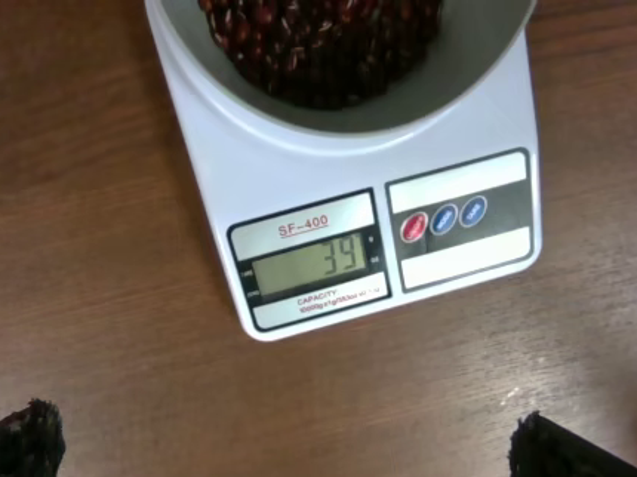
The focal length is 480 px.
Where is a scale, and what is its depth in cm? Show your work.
Pixel: (372, 200)
Endpoints: (194, 170), (537, 159)
Apparent size = √((537 - 194)² + (170 - 159)²) = 343 px
Actual size ≈ 15.5 cm
Distance = focal length × actual size / apparent size = 480 × 15.5 / 343 = 21.7 cm
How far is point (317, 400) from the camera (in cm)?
26.3
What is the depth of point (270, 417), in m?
0.262
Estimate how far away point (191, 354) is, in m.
0.249
